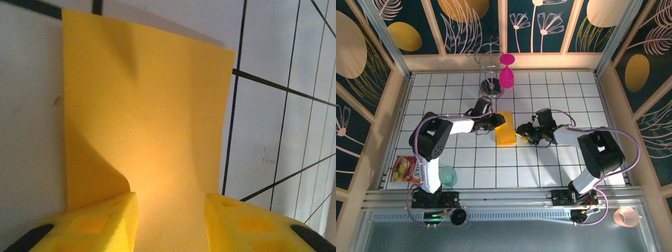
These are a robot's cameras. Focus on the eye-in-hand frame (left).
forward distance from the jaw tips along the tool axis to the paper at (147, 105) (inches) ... 0.7
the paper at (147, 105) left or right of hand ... left
